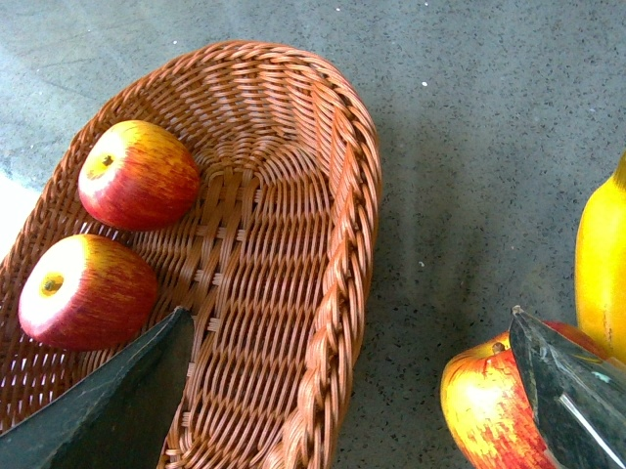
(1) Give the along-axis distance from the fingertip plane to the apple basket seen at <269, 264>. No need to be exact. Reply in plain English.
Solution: Only counting the approach direction, the apple basket is forward of the fingertip plane by 14 cm.
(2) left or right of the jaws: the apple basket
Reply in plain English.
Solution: To line up with the apple basket, the gripper must shift left.
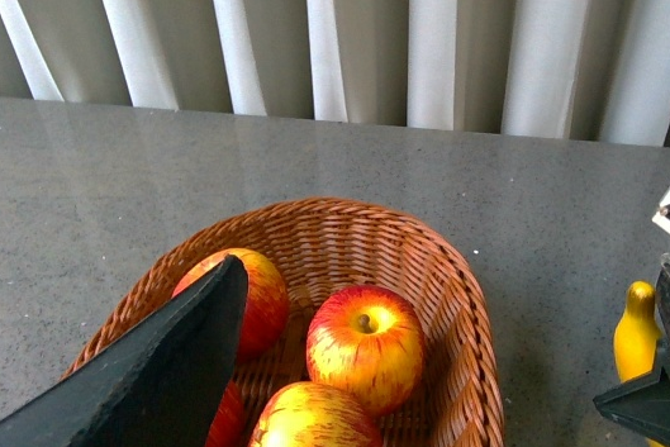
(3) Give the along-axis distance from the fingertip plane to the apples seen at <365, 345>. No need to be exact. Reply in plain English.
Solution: Only counting the approach direction, the apples seen at <365, 345> are forward of the fingertip plane by 11 cm.
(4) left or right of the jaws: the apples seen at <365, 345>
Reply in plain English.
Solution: To line up with the apples seen at <365, 345>, the gripper must shift left.
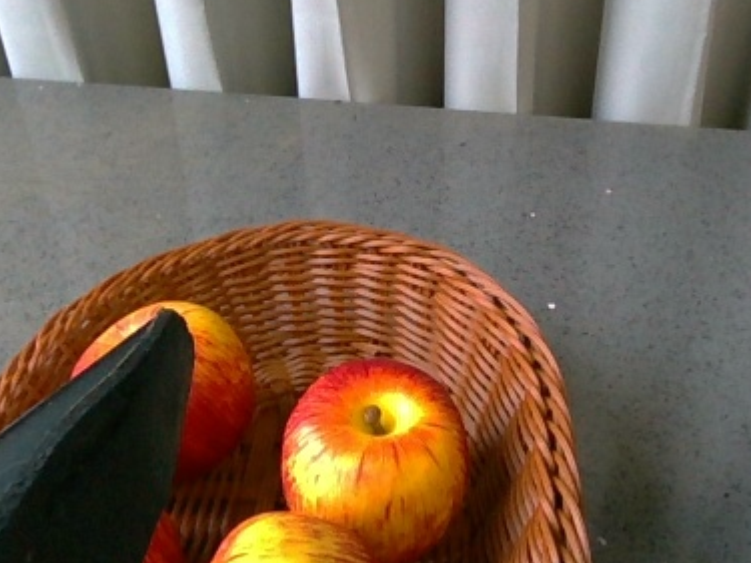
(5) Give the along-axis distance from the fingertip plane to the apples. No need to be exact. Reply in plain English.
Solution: Only counting the approach direction, the apples are forward of the fingertip plane by 11 cm.
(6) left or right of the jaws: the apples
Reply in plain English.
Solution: To line up with the apples, the gripper must shift left.
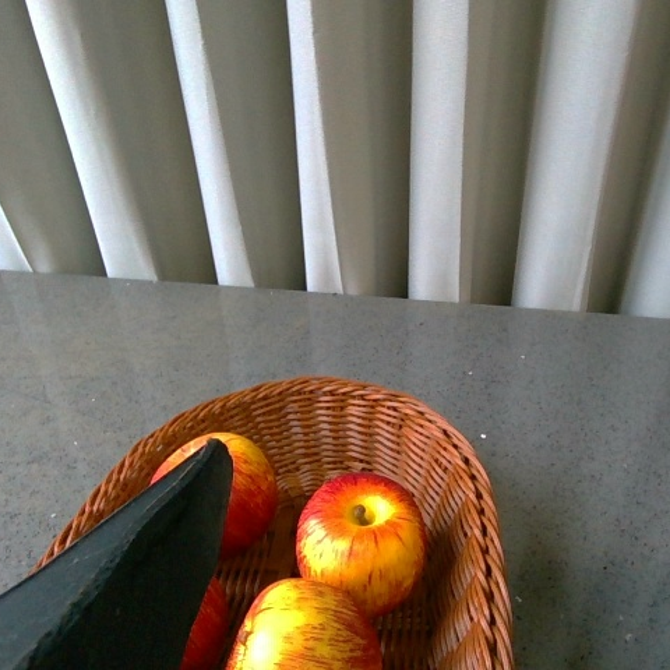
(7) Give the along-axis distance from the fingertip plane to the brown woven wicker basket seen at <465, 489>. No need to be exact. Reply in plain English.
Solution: Only counting the approach direction, the brown woven wicker basket seen at <465, 489> is forward of the fingertip plane by 16 cm.
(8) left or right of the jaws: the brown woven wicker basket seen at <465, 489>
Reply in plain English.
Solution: To line up with the brown woven wicker basket seen at <465, 489>, the gripper must shift right.
